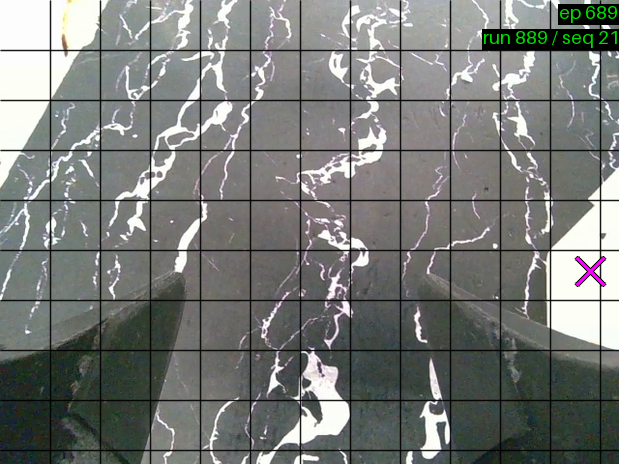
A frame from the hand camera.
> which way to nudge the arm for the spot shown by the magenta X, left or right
Right.
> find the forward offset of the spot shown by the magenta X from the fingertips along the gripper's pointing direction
2.2cm.
